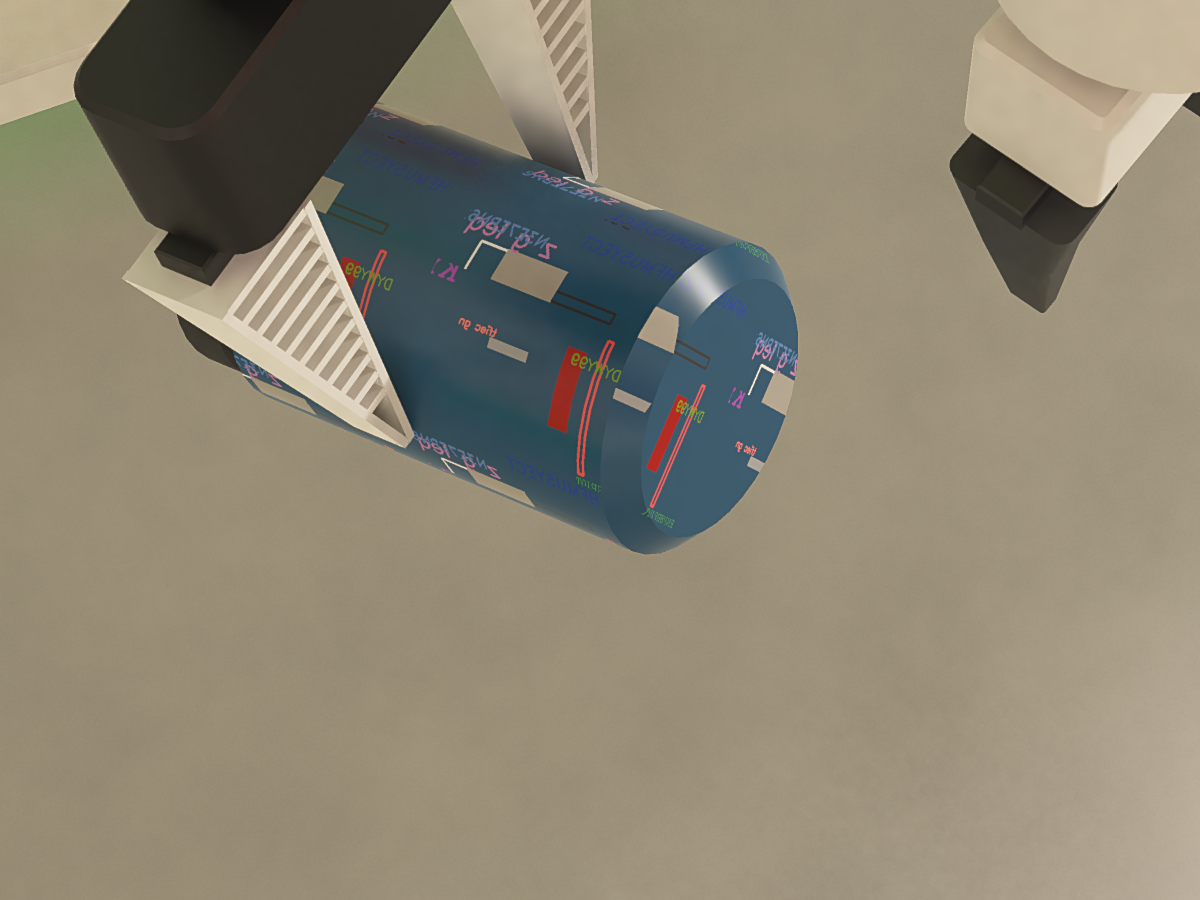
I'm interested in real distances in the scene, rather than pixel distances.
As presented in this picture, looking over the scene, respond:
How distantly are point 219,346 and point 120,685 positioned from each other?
86.7 centimetres

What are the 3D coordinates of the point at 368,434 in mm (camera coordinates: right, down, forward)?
(-50, -3, 1067)

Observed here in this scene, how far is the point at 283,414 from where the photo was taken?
1.97m

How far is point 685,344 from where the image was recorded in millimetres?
1017

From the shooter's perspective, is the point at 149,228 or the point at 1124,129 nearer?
the point at 1124,129

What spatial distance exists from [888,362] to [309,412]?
3.004 ft

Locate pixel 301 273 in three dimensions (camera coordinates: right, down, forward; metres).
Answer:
(-0.059, -0.035, 0.985)

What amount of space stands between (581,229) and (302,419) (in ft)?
3.09

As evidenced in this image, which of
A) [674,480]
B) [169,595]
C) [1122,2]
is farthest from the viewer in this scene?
[169,595]

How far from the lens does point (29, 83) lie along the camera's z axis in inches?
49.36

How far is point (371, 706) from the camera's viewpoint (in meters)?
1.93

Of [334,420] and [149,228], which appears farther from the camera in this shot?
[149,228]

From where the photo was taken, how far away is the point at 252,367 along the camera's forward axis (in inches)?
42.23

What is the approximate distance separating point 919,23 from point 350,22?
3.533ft

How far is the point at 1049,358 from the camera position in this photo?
197.7 cm

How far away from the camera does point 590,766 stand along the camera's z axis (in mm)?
1927

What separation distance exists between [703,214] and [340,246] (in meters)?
0.95

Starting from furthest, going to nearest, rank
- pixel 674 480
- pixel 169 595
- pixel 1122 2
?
pixel 169 595 → pixel 674 480 → pixel 1122 2

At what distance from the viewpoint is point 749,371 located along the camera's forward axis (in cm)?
104.4

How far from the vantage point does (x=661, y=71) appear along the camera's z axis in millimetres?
2010

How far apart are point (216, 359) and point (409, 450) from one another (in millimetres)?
57

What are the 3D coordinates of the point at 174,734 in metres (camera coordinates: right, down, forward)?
(-0.166, 0.111, 1.929)
